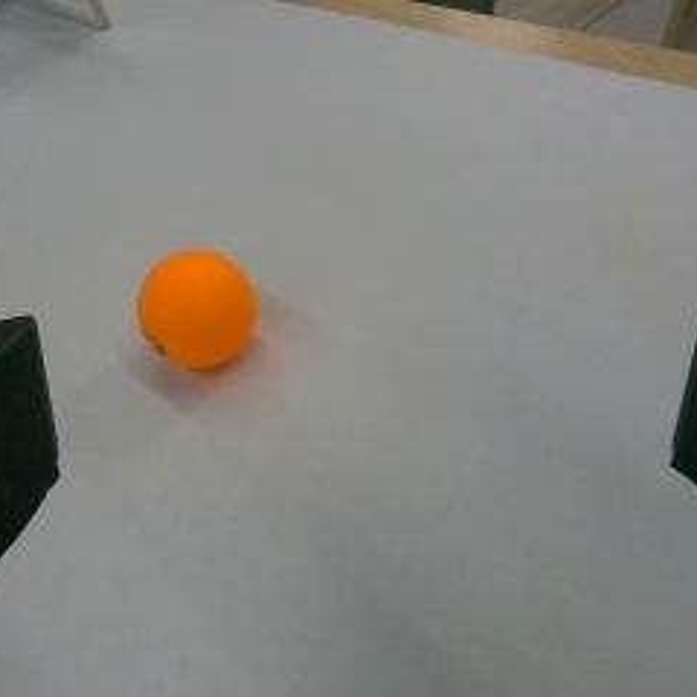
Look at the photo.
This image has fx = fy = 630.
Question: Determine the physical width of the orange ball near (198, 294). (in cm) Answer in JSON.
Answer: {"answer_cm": 3.7}

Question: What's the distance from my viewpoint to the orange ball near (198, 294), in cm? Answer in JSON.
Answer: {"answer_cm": 20.0}

